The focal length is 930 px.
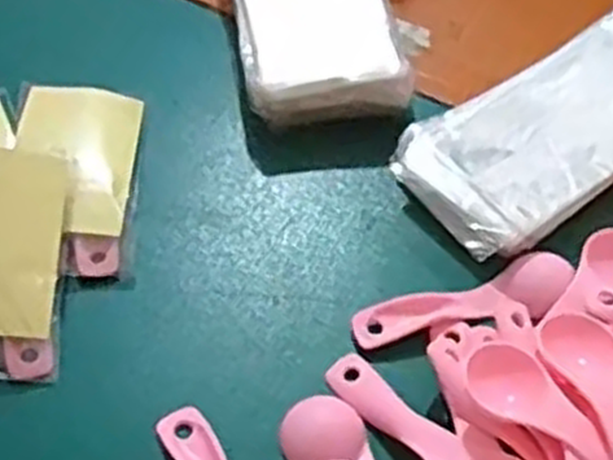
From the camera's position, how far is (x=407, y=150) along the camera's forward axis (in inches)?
18.65

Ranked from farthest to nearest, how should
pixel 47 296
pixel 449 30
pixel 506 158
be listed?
pixel 449 30 > pixel 506 158 > pixel 47 296

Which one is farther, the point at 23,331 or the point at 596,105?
the point at 596,105

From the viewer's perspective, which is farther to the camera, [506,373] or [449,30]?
[449,30]

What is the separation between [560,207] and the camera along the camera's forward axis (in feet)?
1.495

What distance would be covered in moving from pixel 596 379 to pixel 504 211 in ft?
0.332

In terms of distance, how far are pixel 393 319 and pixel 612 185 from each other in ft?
0.479

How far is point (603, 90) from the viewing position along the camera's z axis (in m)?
0.495

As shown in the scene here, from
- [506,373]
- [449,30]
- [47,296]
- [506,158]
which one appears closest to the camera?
[506,373]

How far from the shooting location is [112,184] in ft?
1.544

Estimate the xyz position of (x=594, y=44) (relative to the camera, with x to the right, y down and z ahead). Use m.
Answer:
(0.158, -0.102, 0.512)

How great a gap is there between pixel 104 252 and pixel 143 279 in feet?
0.077

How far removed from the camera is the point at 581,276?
1.450 feet

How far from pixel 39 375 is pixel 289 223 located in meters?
0.142

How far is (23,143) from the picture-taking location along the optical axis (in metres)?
0.469

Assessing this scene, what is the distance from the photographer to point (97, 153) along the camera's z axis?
0.478m

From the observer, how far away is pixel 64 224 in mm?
447

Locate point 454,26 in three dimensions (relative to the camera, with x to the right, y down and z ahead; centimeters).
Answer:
(8.8, -12.1, 55.6)

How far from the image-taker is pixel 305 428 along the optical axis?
399mm

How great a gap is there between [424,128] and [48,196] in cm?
19.2

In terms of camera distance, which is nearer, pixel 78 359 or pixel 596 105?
pixel 78 359

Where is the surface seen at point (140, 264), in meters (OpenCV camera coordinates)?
(-0.080, 0.017, 0.453)

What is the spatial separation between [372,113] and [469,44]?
0.092 m
